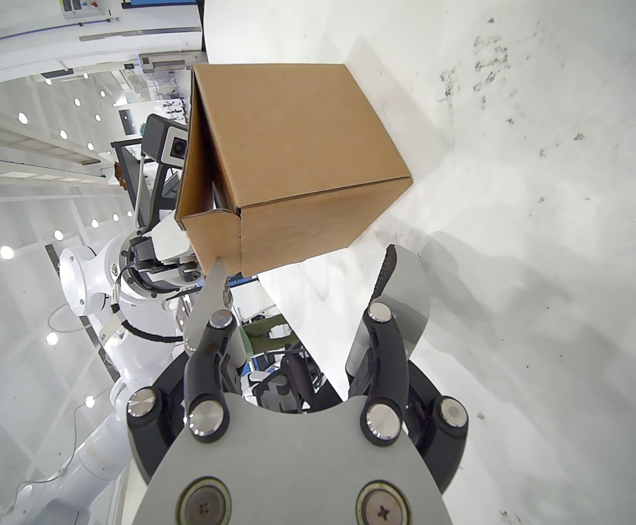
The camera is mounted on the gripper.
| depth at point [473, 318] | 9.6 centimetres |
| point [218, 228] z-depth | 9.5 centimetres |
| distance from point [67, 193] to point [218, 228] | 575.6 centimetres |
